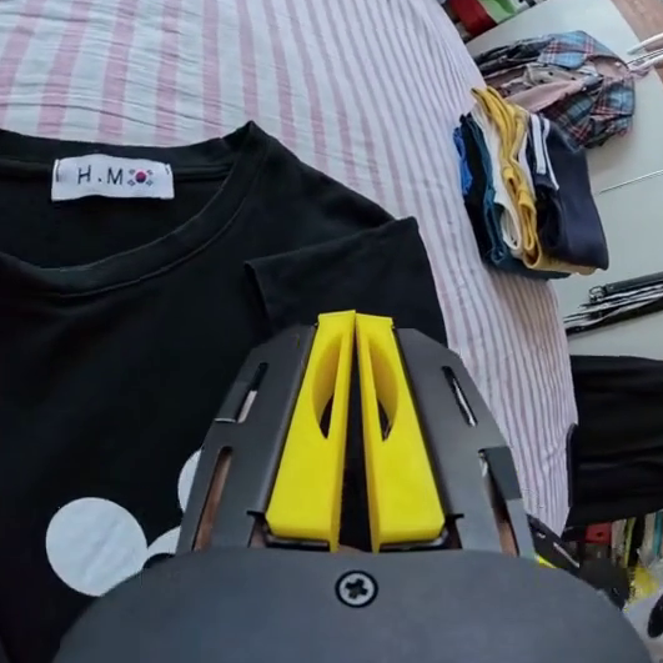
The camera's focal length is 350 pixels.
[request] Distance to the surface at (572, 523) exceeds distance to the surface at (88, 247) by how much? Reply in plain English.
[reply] With the surface at (88, 247) set to zero depth, the surface at (572, 523) sits at 0.884m.
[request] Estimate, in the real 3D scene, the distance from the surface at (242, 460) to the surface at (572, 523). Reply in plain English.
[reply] The Euclidean distance from the surface at (242, 460) to the surface at (572, 523) measures 1.493m.
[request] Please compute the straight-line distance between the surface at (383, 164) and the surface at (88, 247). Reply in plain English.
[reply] The direct distance between the surface at (383, 164) and the surface at (88, 247) works out to 0.275m.
